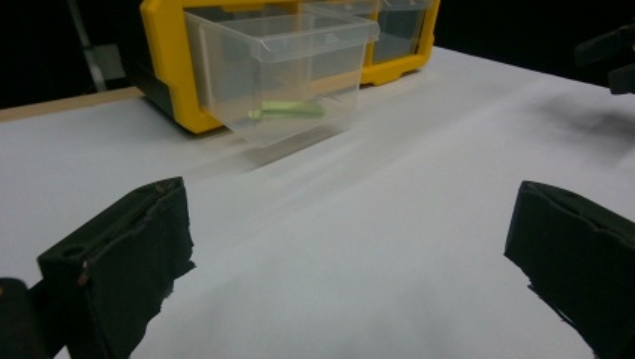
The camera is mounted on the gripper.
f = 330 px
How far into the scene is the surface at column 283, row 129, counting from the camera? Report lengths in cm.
25.6

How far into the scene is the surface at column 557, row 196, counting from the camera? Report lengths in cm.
7.7

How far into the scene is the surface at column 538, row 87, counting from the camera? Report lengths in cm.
47.1

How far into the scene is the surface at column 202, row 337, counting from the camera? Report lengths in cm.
15.0

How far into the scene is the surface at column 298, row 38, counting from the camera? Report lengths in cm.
21.1

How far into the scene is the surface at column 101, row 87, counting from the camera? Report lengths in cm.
144.0

